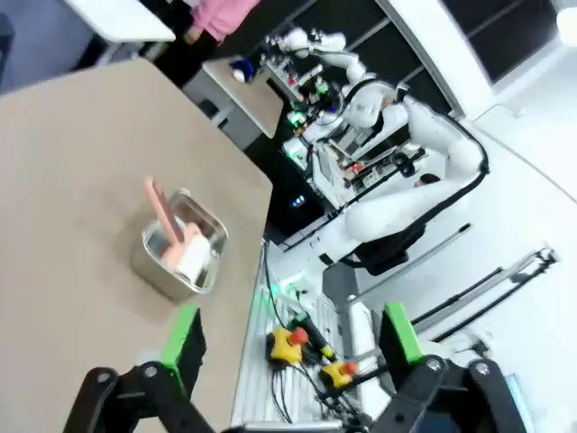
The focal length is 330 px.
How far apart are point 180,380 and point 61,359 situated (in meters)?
0.283

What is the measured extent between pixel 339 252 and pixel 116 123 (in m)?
0.682

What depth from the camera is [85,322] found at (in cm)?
32.2

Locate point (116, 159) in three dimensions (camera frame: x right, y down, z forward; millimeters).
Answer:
(-310, -112, 530)

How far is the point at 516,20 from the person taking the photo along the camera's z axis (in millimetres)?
2827

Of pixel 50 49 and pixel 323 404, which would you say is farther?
pixel 50 49

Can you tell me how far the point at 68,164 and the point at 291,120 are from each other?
7.211ft

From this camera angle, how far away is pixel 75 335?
30.1 centimetres

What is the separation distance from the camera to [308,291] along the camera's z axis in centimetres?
101.9

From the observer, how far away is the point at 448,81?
335.3cm

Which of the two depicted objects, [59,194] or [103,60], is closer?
[59,194]

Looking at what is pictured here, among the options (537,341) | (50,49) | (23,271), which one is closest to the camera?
(23,271)

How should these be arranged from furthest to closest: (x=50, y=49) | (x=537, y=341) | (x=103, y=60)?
(x=50, y=49) → (x=537, y=341) → (x=103, y=60)

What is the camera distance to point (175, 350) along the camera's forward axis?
0.345 feet

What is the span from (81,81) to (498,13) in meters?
4.436

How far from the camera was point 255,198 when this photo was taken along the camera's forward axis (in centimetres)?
90.0

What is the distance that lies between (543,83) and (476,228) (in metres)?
2.384

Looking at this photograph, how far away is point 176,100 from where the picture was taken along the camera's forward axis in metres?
0.866

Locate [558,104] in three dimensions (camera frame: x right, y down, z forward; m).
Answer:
(2.899, -1.257, 2.479)

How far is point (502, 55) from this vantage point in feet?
10.200

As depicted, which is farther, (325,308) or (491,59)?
(491,59)

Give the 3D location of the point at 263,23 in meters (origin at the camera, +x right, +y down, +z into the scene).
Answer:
(-0.285, -2.308, 3.347)

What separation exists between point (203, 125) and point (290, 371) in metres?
0.727
